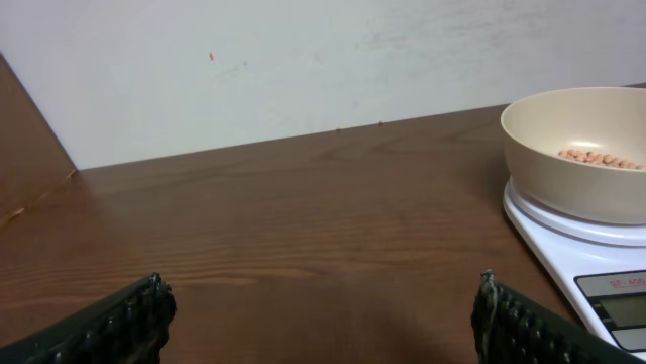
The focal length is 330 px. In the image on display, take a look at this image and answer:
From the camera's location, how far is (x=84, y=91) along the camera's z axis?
0.59m

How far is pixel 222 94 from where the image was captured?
587 millimetres

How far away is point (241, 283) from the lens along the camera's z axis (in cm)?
32.7

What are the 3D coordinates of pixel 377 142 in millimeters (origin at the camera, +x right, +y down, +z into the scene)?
(86, -67, 543)

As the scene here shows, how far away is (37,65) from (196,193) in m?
0.38

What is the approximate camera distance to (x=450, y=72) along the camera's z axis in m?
0.56

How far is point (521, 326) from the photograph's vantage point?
0.255 feet

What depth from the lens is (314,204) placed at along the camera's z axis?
423 millimetres

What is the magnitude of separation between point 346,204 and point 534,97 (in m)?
0.23

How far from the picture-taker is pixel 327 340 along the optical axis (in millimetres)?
259

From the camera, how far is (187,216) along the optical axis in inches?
17.69

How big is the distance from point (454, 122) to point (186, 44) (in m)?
0.47

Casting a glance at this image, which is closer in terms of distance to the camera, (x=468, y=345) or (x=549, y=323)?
(x=549, y=323)

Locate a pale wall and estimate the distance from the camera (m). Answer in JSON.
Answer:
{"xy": [302, 61], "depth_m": 0.556}

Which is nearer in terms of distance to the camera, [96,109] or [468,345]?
[468,345]

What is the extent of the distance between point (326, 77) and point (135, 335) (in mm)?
537

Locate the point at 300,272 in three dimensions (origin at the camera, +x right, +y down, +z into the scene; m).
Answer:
(-0.025, 0.089, 0.327)

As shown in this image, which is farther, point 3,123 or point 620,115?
point 3,123

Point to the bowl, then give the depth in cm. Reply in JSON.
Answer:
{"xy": [579, 152], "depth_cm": 33.8}
